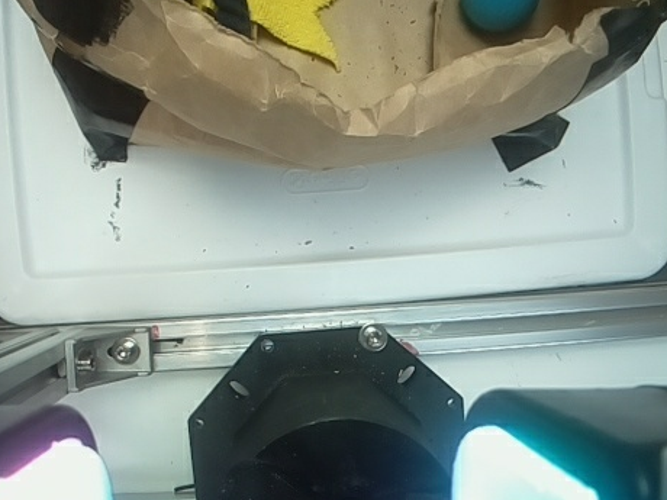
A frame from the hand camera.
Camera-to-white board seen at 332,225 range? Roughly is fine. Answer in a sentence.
The depth is 0.28 m.
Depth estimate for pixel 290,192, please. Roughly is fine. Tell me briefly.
Estimated at 0.28 m.
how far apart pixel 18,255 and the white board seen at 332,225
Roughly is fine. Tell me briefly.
Straight line: 0.19 m.
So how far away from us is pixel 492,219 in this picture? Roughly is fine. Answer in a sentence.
Pixel 492,219 sits about 0.29 m away.
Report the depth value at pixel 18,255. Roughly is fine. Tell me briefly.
Roughly 0.26 m from the viewpoint.
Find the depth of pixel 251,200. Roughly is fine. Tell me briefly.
Looks like 0.28 m.
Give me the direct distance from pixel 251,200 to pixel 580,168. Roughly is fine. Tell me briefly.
Just about 0.20 m.
